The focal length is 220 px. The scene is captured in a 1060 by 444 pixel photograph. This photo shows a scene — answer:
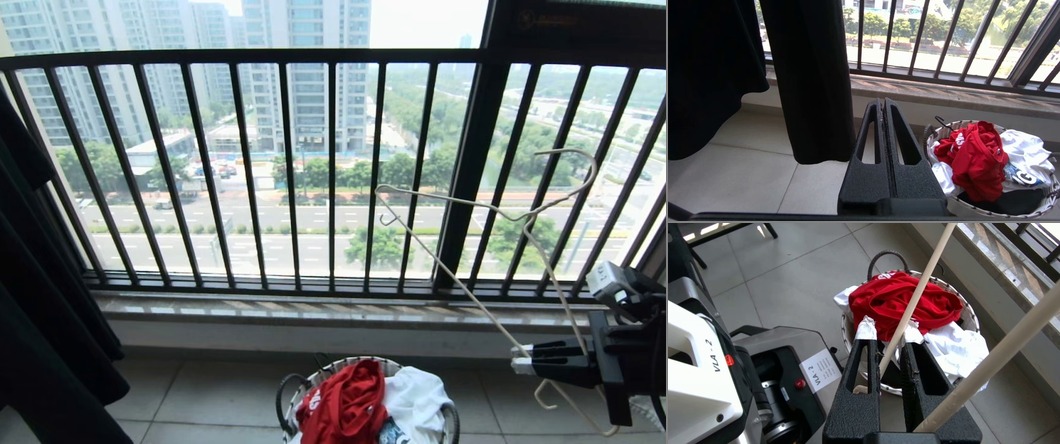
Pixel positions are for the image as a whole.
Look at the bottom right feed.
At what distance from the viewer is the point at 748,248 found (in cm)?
122.9

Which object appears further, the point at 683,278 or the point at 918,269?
the point at 918,269

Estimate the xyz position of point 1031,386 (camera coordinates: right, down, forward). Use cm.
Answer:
(63.7, 20.0, 82.3)

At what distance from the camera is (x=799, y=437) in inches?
27.27

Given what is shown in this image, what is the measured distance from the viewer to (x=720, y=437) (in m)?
0.319

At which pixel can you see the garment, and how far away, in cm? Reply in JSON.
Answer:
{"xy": [901, 300], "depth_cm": 55.4}

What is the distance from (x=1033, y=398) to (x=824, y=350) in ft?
2.586

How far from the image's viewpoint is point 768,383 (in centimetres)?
72.5

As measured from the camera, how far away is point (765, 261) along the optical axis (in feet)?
3.882

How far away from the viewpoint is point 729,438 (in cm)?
31.4

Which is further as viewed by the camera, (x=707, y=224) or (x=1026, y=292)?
(x=707, y=224)

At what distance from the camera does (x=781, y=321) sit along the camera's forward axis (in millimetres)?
1040

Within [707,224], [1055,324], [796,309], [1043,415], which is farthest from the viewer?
[707,224]

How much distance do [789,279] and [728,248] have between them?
0.448 m

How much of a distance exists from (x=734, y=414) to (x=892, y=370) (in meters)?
0.360

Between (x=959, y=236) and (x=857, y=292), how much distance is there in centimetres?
49.8

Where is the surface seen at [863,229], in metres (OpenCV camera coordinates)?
(-0.004, -0.562, 1.197)

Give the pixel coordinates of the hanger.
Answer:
(917,292)

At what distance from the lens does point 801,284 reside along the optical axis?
1.105 meters
